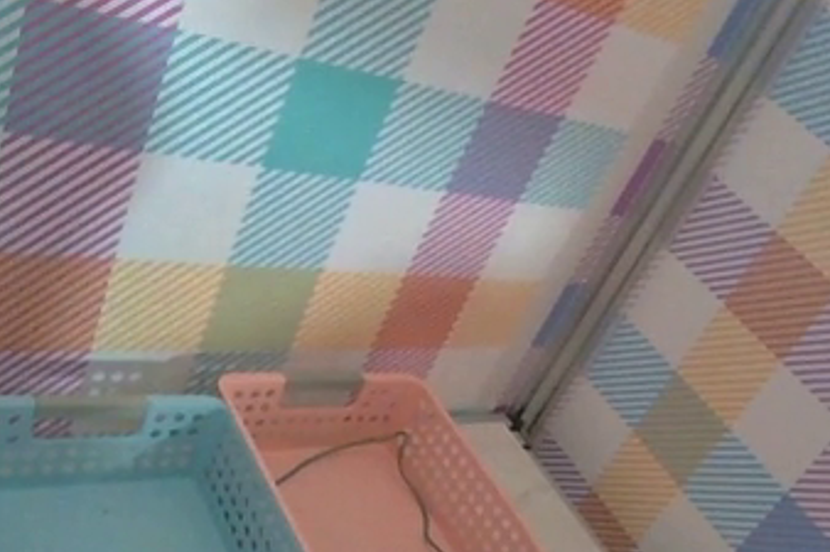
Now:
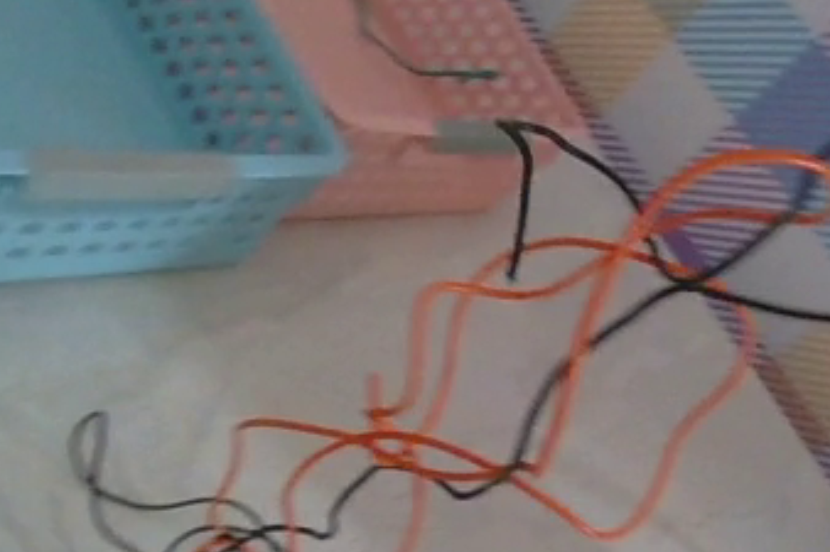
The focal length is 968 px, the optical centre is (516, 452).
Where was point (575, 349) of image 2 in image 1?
out of view
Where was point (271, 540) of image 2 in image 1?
out of view
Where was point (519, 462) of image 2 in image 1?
out of view
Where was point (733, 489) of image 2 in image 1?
out of view
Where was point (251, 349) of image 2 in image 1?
out of view
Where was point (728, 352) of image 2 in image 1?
out of view
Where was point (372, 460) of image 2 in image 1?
out of view
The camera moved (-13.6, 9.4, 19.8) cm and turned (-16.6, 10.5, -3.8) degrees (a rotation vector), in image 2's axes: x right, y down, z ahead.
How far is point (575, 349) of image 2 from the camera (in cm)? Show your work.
Match in image 1: out of view, so can't triangulate
Depth by eye ≈ 59.2 cm
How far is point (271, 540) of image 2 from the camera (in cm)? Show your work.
Match in image 1: out of view, so can't triangulate
Depth by eye ≈ 39.2 cm
